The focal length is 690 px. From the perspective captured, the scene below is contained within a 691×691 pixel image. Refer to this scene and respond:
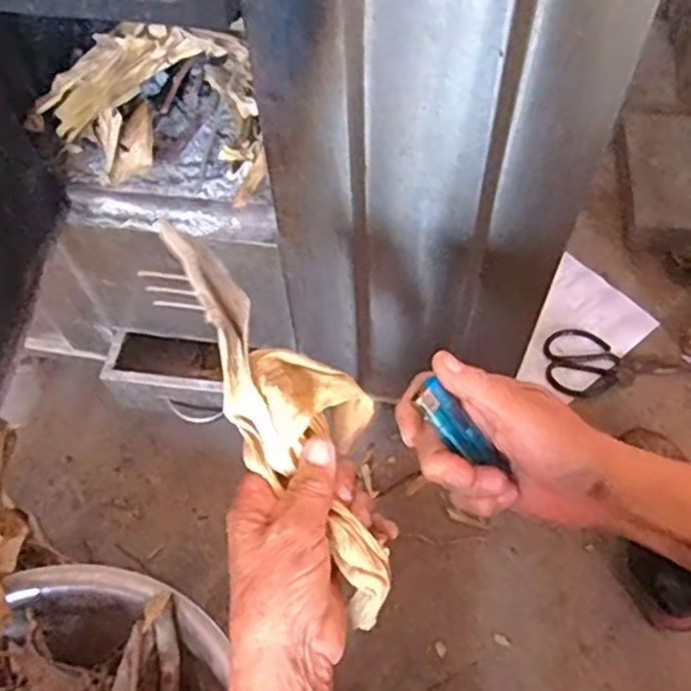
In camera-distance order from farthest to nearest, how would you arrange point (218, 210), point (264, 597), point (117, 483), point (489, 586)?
point (117, 483)
point (489, 586)
point (218, 210)
point (264, 597)

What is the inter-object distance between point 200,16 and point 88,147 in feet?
0.858

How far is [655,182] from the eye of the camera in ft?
3.268

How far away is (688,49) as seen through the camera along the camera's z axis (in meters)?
1.128

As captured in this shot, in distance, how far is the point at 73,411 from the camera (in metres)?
0.907

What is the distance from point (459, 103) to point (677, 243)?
67.1cm

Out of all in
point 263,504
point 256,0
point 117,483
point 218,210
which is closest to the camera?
point 263,504

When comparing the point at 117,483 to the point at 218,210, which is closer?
the point at 218,210

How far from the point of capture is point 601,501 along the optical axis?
0.358 meters

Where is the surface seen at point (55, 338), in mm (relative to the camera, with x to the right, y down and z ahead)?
(-332, -7, 792)

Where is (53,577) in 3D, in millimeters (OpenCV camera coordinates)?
(-286, 227, 677)

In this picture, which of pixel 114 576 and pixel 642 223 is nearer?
pixel 114 576

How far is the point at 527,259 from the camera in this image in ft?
1.776

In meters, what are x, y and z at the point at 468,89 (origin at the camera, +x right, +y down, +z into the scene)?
(0.074, -0.154, 0.417)

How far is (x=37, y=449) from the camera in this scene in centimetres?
88.2

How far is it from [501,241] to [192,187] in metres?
0.256

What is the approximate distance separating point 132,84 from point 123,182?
0.257 feet

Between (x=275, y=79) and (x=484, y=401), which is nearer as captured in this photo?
(x=484, y=401)

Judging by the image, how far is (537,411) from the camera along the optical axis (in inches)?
13.96

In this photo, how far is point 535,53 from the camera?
0.401 meters

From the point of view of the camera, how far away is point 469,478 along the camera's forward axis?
37.1 cm

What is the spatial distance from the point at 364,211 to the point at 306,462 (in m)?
0.234

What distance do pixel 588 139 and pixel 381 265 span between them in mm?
623
